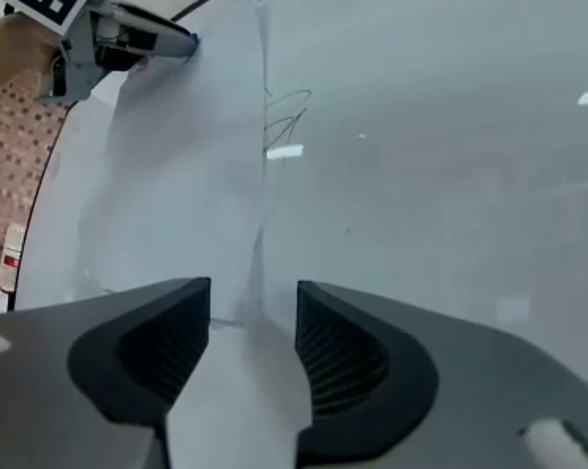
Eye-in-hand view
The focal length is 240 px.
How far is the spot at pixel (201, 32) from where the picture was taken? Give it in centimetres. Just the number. 20
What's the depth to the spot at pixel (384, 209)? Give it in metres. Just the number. 0.11
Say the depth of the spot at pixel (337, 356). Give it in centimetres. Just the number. 8
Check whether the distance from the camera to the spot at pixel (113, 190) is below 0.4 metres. yes
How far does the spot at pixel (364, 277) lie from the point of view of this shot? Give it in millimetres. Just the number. 112
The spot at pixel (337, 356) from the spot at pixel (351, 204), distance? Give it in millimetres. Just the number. 68
